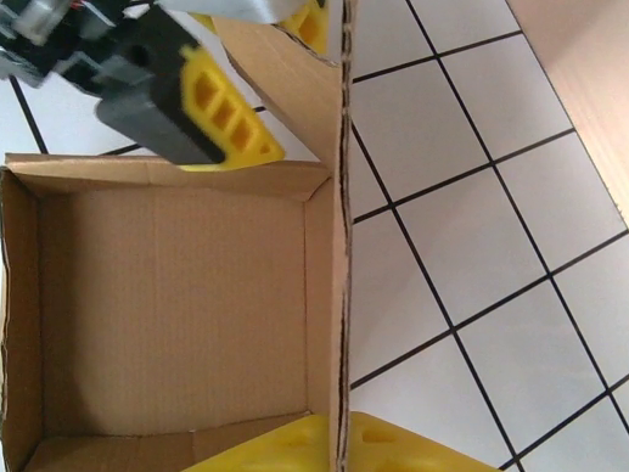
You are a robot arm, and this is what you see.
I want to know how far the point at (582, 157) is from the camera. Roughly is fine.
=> 41 centimeters
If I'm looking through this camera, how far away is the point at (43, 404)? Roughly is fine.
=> 26 centimeters
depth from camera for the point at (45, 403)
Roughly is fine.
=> 26 centimeters
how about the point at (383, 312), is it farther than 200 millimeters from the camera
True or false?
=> True
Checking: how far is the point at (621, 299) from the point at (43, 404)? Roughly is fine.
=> 42 centimeters
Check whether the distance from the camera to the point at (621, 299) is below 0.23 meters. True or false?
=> False
